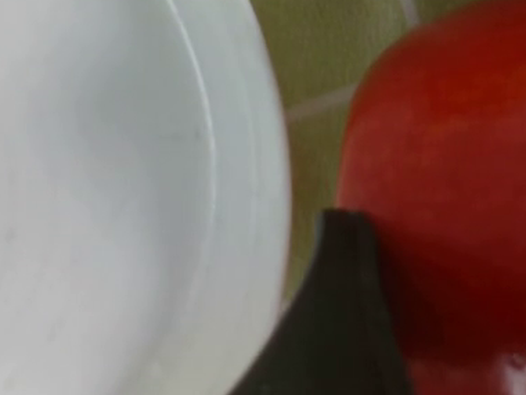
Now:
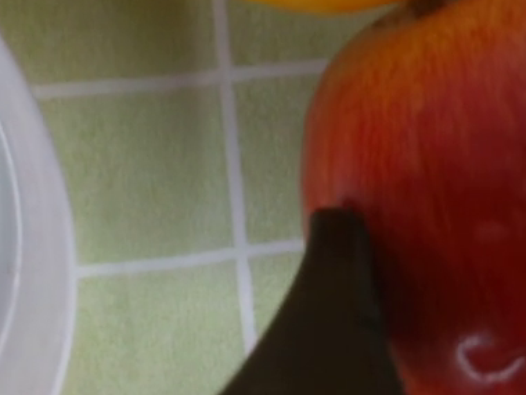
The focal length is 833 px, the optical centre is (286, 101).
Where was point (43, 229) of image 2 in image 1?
[225, 74]
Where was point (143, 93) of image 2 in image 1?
out of view
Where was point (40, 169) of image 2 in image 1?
[209, 4]
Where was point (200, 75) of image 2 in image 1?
out of view
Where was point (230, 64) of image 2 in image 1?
out of view
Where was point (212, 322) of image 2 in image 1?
hidden
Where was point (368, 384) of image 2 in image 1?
on the gripper
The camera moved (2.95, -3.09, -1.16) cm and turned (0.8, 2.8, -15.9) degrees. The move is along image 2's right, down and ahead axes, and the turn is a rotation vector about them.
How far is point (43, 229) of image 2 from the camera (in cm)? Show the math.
Same point in image 1: (225, 74)
Lens distortion: small
With the camera's turn undone = (225, 74) rotated by (-0.8, -2.8, 15.9) degrees = (193, 64)
Shift in y = 64 - 229 = -165 px
Pixels from centre = 64 - 101 = -37 px
Depth = (focal length * move down - pixels from centre * move ahead) / shift = (833 * (-3.09) - (-37) * (-1.16)) / (-165) = (-2573.97 - 42.92) / (-165) = -2616.89 / (-165) = 15.9 cm
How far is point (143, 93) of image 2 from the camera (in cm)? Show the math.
Same point in image 1: out of view, so can't triangulate
Depth ≈ 16.1 cm
